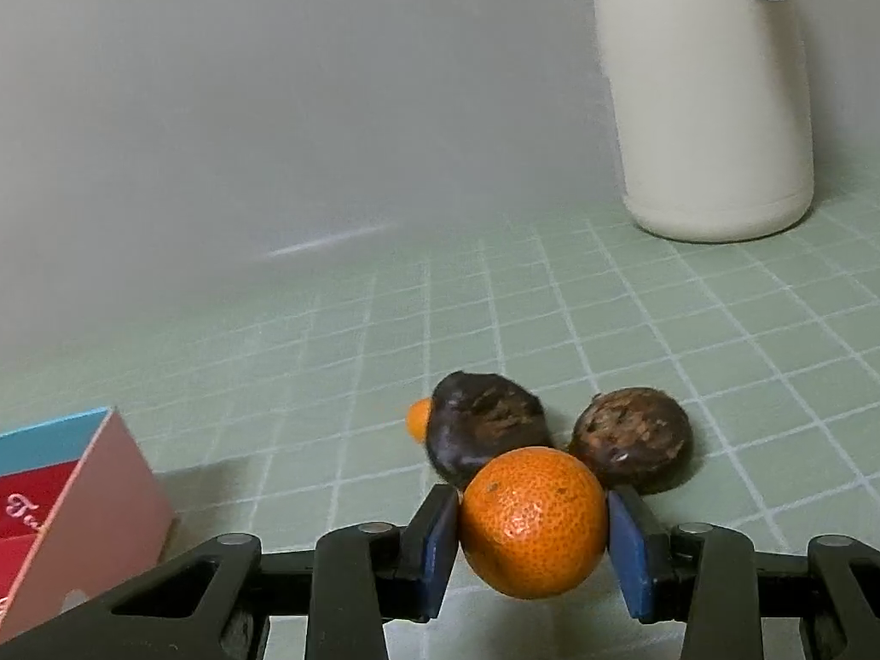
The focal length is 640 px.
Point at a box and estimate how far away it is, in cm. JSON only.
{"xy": [77, 475], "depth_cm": 17.5}
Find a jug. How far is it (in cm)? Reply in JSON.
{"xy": [697, 32], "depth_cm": 30.0}
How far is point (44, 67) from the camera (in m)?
0.371
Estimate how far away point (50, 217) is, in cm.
42.9
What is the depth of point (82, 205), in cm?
43.0
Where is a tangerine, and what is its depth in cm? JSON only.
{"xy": [532, 513], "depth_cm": 13.5}
